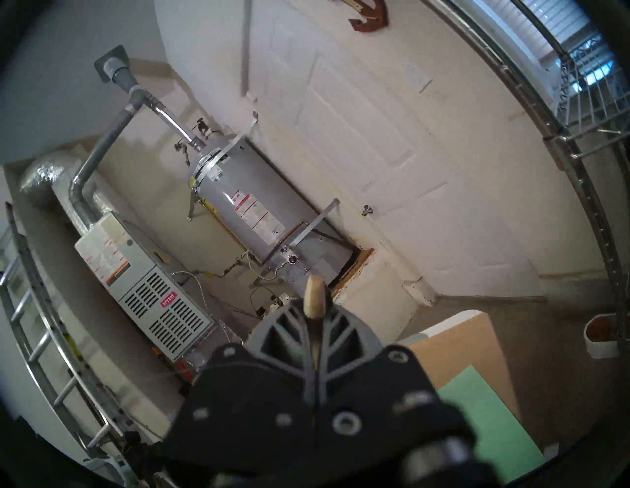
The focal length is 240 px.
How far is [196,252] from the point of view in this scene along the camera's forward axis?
7.136 ft

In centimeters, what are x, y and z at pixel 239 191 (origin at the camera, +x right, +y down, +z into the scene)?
(-55.5, -34.7, 178.5)

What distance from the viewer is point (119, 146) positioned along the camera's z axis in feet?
6.972

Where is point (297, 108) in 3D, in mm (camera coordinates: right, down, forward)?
(-88, -758, 1359)

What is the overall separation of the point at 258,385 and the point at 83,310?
79.90 inches

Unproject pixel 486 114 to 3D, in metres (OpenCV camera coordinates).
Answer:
(0.541, -0.382, 0.655)

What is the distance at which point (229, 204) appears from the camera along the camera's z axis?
1.806 metres

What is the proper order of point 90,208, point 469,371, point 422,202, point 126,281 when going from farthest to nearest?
point 90,208
point 126,281
point 422,202
point 469,371

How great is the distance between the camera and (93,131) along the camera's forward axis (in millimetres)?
1939

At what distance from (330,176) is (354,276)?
2.421ft

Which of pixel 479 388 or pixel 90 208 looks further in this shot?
pixel 90 208

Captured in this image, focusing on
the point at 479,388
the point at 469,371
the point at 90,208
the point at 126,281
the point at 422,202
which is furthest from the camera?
the point at 90,208

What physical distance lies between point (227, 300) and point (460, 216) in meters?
1.958

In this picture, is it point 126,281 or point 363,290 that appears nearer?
point 126,281

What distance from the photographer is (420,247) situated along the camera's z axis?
147.5 centimetres

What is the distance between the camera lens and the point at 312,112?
1301 mm

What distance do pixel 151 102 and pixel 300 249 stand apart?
173.1cm

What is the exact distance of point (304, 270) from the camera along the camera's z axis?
1.750m

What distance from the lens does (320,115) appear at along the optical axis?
1.278m

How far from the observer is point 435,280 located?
1615 millimetres

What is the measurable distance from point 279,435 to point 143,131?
9.739 ft

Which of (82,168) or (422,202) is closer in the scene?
(422,202)

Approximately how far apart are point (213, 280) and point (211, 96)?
64.74 inches
